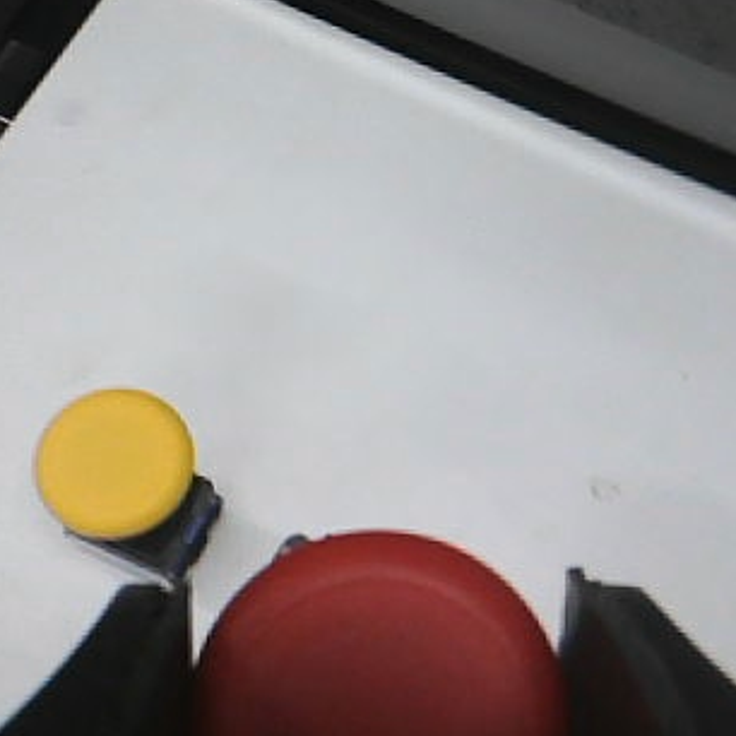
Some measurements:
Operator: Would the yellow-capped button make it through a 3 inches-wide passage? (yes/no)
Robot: Yes.
